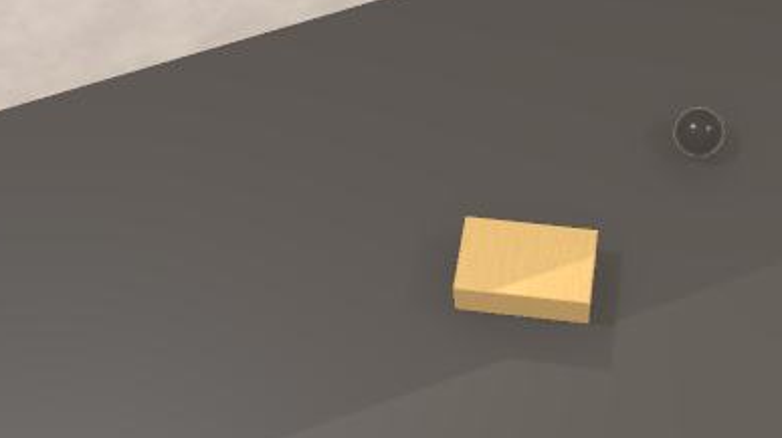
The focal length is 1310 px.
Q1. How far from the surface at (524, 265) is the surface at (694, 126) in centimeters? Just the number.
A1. 18.1

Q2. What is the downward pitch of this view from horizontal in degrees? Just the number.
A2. 60

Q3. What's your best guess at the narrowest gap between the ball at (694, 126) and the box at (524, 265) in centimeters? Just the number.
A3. 11.0

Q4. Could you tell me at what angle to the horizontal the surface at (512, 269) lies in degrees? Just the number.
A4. 0

